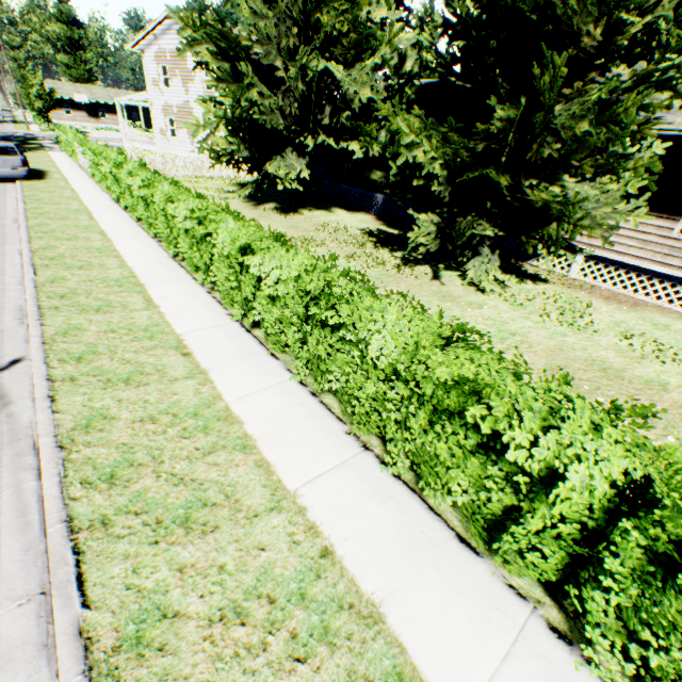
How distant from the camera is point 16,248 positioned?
9539 mm

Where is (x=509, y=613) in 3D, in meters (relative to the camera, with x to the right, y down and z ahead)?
(1.49, 2.41, 3.01)

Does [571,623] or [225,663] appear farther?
[571,623]

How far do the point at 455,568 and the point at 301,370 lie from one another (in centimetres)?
323

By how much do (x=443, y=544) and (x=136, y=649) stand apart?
9.05 ft

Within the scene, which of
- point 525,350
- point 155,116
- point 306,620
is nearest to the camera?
point 306,620

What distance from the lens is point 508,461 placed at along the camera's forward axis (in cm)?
305

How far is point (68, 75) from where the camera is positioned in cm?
6356

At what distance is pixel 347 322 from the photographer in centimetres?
403

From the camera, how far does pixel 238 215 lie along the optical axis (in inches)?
305

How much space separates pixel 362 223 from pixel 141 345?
42.7ft

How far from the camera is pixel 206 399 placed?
4.95 m

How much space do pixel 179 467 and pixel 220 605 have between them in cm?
158

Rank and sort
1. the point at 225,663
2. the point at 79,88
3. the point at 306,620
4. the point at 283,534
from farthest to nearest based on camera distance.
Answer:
the point at 79,88
the point at 283,534
the point at 306,620
the point at 225,663

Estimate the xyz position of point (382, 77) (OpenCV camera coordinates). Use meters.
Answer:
(1.71, -11.02, 14.25)

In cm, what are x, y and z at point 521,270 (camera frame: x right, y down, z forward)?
(658, -258, 1241)

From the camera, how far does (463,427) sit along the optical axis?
10.5 feet

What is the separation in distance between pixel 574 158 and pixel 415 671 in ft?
31.9

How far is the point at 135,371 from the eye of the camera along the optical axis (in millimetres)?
5332

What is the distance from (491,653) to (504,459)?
4.97ft

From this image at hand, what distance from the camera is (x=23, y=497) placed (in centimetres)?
360

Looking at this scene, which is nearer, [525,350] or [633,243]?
[525,350]
